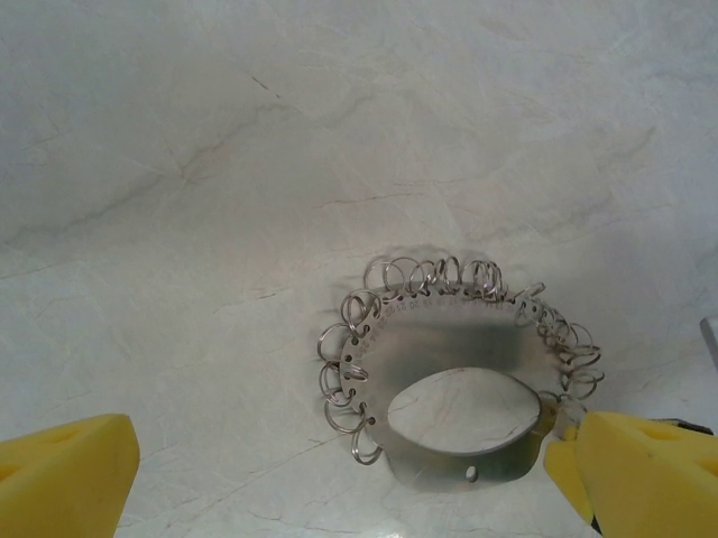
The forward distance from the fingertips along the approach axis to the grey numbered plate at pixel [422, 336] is 14.6cm.
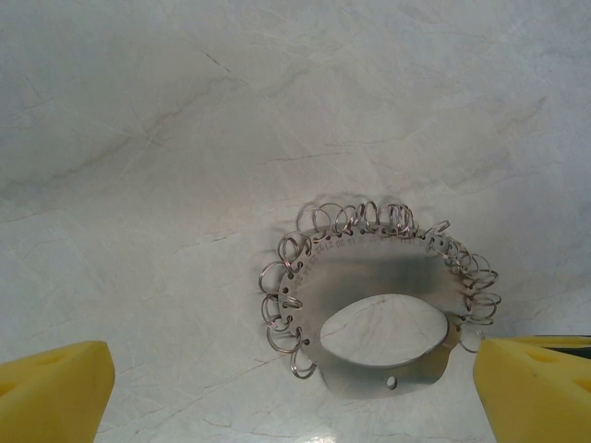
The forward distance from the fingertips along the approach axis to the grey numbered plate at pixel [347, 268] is 14.5cm.
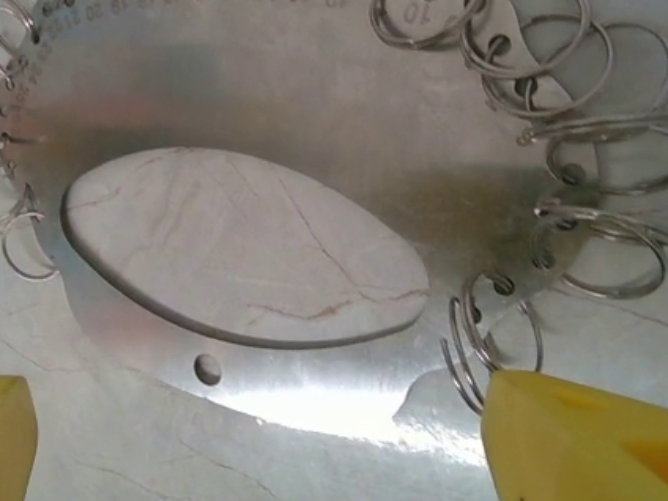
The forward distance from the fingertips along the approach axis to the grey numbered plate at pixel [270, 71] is 8.0cm.
